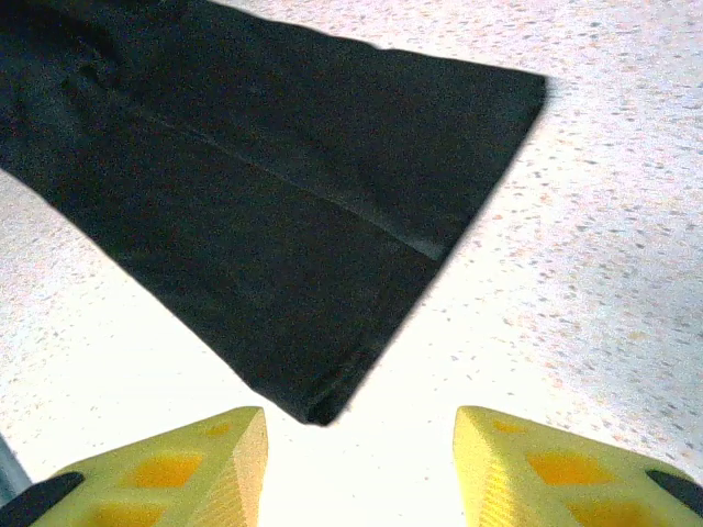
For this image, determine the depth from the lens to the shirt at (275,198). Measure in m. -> about 0.306 m
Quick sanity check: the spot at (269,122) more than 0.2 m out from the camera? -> yep
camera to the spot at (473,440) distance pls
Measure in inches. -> about 3.1 in
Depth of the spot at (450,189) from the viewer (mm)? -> about 255 mm
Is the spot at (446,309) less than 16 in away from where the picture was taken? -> yep
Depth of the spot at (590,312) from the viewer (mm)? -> about 208 mm
